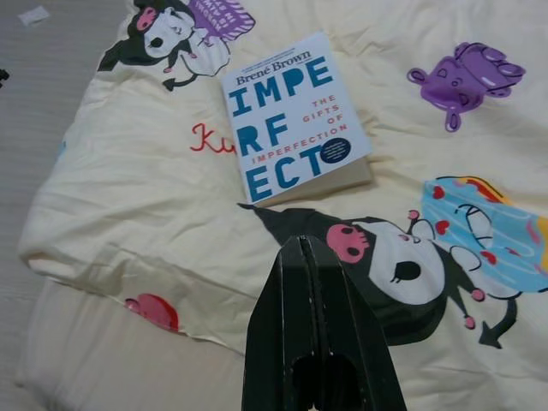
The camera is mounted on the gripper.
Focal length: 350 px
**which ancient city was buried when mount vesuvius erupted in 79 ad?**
pompeii was buried by that eruption, along with nearby towns like herculaneum.

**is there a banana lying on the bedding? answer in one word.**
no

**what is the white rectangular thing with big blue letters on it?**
it's a paperback book.

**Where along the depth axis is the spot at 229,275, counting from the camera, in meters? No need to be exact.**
0.30

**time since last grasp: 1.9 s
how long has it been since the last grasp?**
1.9 seconds

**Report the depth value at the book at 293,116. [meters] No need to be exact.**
0.40

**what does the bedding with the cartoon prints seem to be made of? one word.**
fabric

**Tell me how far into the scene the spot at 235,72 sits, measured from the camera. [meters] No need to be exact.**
0.45

